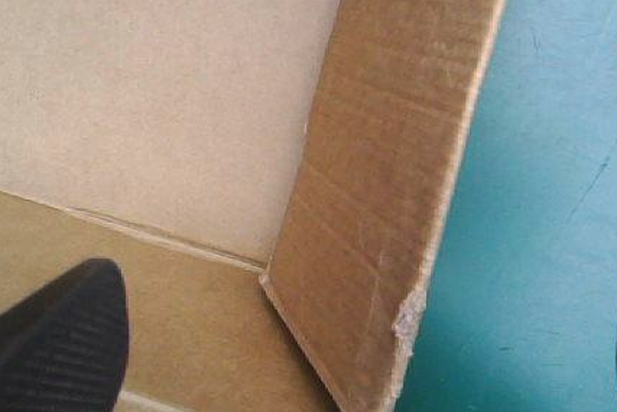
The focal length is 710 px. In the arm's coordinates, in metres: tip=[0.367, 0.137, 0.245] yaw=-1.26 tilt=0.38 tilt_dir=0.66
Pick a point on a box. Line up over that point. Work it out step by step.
Box: pixel (132, 94)
Going straight down, the gripper lands at: (399, 258)
Gap right in the picture ≈ -0.119 m
Gap up in the picture ≈ 0.041 m
Picture right, in the arm's axes = (cos(yaw), sin(yaw)) = (cos(-1.26), sin(-1.26)) = (0.306, -0.952)
Picture up, in the arm's axes = (-sin(yaw), cos(yaw)) = (0.952, 0.306)
Move = gap right * picture right + gap up * picture up = -0.119 * (0.306, -0.952) + 0.041 * (0.952, 0.306) = (0.003, 0.126) m
New position = tip + move = (0.367, 0.137) + (0.003, 0.126) = (0.370, 0.263) m
Distance to move = sqrt(0.003^2 + 0.126^2) = 0.126 m
Lined up to begin with (within 0.02 m)? 0.126 >= 0.02, so no
